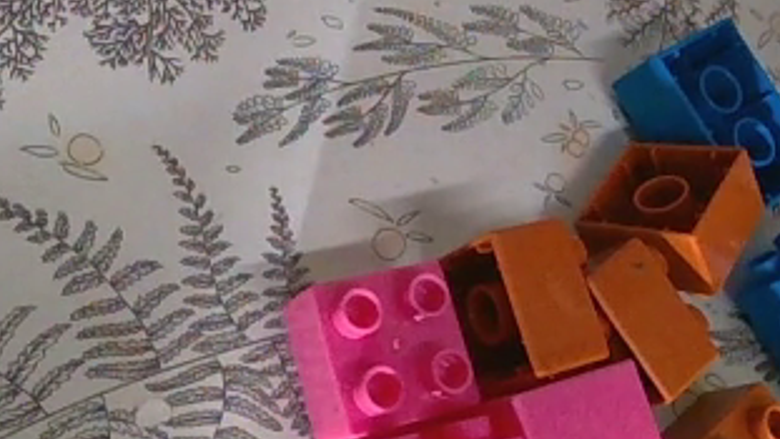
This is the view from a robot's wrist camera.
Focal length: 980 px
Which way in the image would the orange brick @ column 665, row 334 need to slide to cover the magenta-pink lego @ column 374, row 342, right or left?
left
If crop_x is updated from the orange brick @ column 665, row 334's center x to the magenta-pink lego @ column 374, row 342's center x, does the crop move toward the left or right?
left
